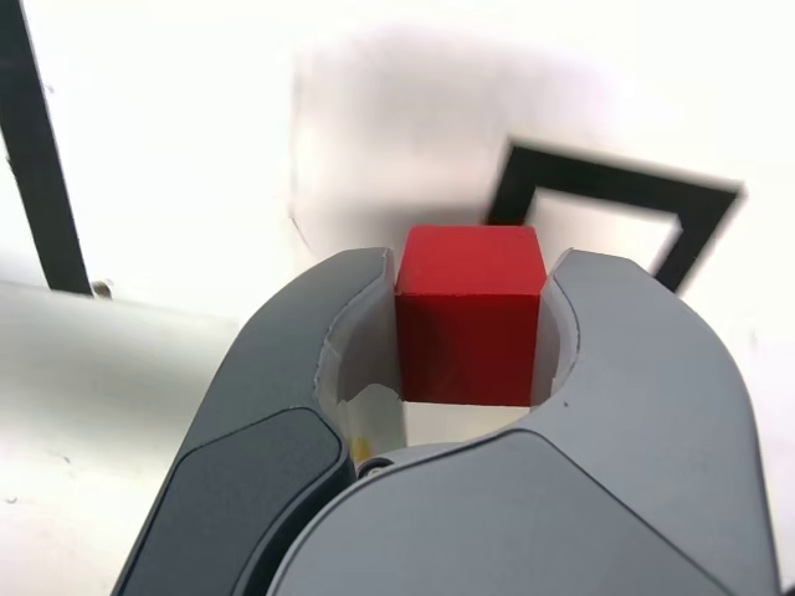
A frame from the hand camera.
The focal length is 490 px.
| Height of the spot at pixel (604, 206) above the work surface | 0.0 cm |
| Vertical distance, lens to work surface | 18.3 cm |
